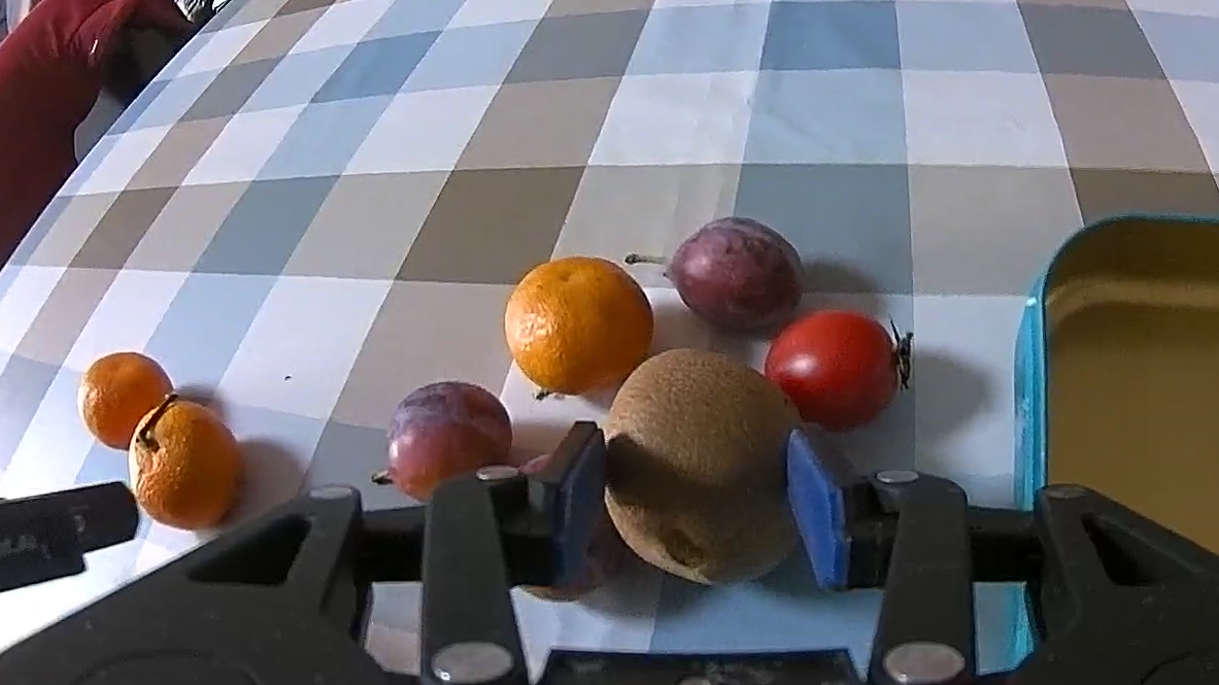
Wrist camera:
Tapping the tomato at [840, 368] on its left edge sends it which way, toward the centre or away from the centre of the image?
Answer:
away from the centre
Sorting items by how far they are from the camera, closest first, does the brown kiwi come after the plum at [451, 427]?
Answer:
no
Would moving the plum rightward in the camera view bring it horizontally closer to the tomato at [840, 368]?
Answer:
yes
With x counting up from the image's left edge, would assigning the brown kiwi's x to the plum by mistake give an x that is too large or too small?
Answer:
too large
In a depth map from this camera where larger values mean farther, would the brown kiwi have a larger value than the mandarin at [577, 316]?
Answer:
no
